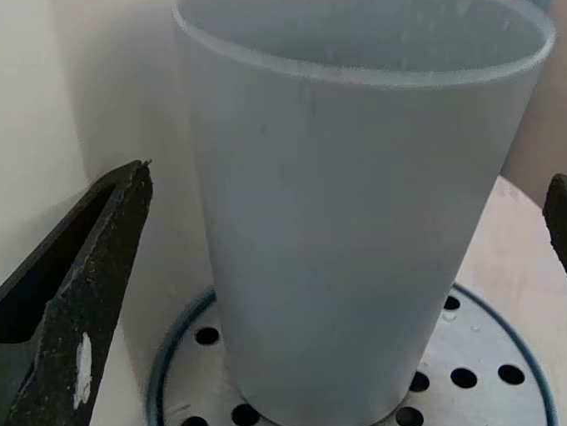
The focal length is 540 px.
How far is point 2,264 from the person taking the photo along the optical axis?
135 mm

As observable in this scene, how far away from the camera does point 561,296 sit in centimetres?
28.3

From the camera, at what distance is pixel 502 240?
32.8cm

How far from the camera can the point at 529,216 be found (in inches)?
13.90

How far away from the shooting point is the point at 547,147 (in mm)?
1102

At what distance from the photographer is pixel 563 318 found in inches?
10.57
